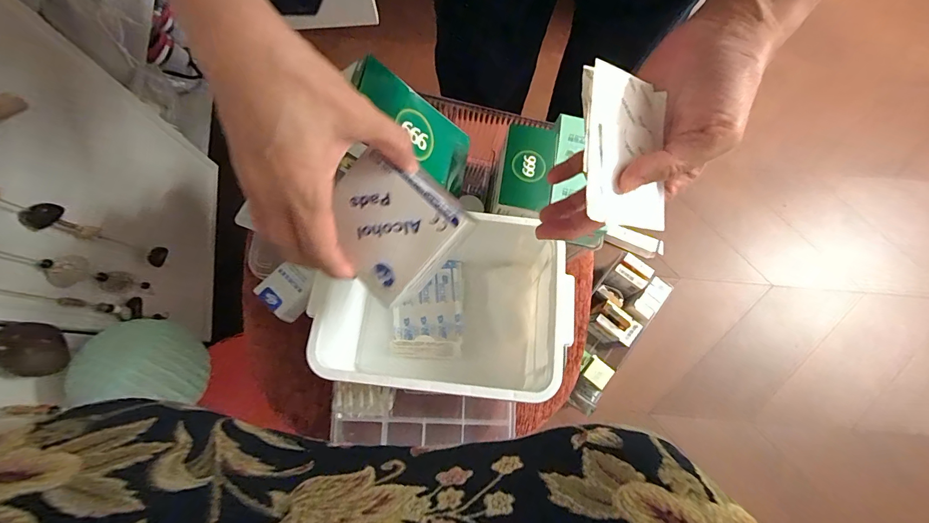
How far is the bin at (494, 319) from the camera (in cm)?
39.5
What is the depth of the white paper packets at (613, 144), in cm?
23.8
